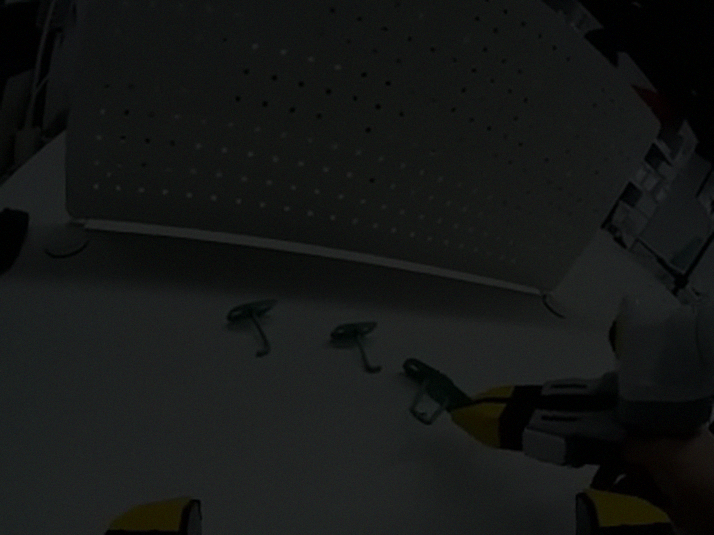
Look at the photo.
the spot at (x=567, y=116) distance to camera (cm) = 38.8
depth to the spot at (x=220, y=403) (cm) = 23.3
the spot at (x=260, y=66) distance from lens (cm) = 29.4
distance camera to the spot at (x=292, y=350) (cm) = 29.9
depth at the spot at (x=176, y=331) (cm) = 26.9
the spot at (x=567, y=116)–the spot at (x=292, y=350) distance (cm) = 41.6
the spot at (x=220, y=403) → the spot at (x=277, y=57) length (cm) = 28.6
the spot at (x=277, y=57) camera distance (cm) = 29.3
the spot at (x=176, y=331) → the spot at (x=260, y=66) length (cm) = 23.6
